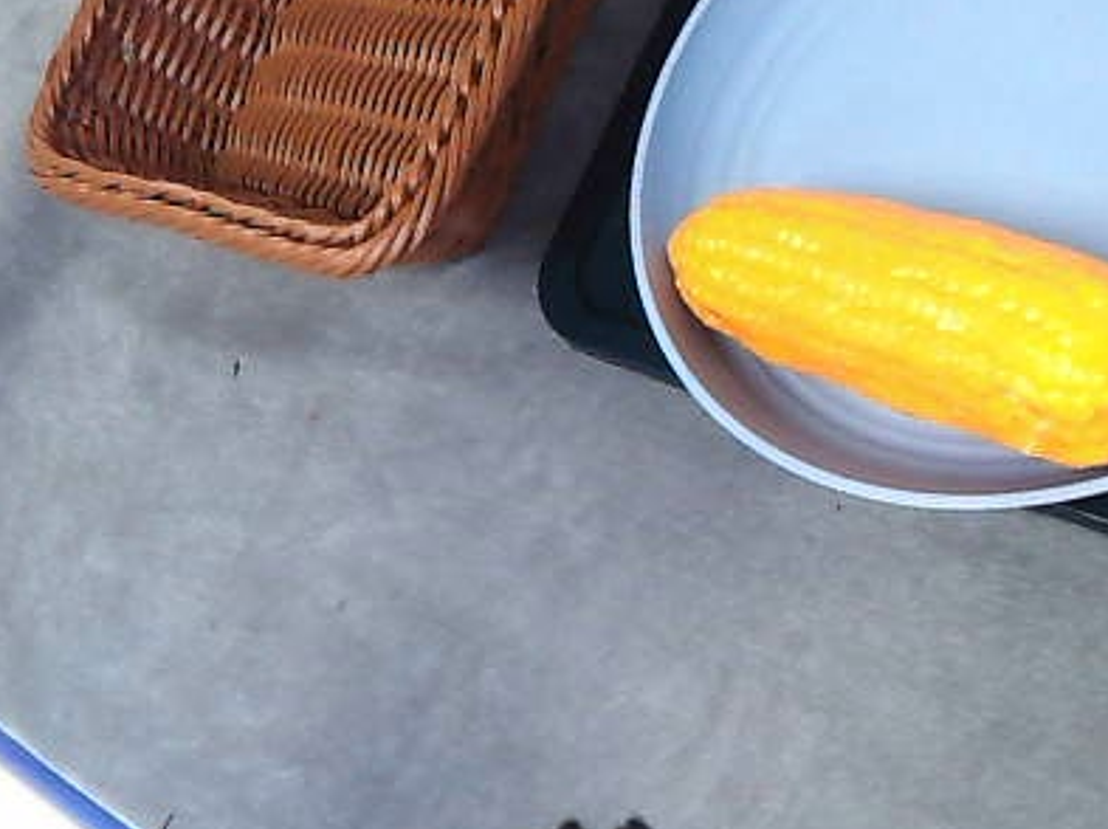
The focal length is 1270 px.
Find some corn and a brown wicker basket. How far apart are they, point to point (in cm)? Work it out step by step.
Corn: pixel (934, 320), depth ≈ 28.0 cm
Brown wicker basket: pixel (336, 80), depth ≈ 46.0 cm
Gap across the image ≈ 20.6 cm
Depth gap = 46.0 − 28.0 = 18.0 cm
Total distance = √(gap across the image² + depth gap²) = √(20.6² + 18.0²) = 27.4 cm
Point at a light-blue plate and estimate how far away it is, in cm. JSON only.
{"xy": [1081, 52], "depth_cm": 32.7}
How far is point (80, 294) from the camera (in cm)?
50.6
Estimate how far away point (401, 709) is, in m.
0.377
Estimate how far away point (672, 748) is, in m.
0.333
